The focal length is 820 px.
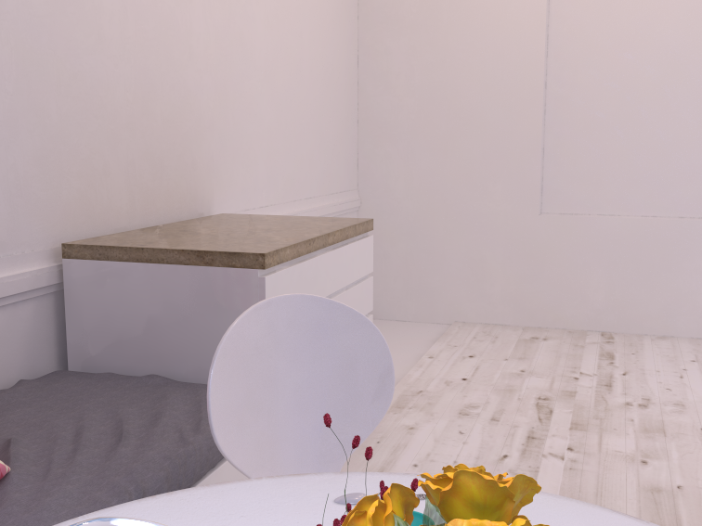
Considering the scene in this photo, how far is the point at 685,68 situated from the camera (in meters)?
4.71

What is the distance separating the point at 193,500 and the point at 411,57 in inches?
166

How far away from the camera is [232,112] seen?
3572mm

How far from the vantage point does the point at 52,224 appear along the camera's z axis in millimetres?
2486

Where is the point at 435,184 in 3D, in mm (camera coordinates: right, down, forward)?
(531, -493, 5133)

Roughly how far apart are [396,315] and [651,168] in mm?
1810

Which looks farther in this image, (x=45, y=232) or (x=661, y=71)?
(x=661, y=71)

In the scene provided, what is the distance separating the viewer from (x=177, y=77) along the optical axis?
313cm

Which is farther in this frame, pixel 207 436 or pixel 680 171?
pixel 680 171

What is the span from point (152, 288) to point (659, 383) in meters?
2.59

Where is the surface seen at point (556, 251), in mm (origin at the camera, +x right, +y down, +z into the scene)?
(1247, -68, 4958)

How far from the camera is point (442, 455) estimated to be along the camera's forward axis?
3018 mm

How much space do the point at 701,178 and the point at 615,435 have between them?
220cm

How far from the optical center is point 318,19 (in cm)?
450

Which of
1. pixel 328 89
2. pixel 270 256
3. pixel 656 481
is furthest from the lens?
pixel 328 89

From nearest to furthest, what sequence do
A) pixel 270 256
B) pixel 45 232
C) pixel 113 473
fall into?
pixel 113 473 → pixel 270 256 → pixel 45 232

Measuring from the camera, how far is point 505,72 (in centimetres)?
490

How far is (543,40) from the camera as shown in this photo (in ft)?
15.8

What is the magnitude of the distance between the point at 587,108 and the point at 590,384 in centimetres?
185

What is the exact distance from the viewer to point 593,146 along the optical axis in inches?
194

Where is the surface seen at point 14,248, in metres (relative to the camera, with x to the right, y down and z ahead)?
(-0.94, -0.04, 2.34)

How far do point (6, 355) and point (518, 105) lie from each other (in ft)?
11.4

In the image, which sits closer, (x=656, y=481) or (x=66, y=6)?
(x=66, y=6)
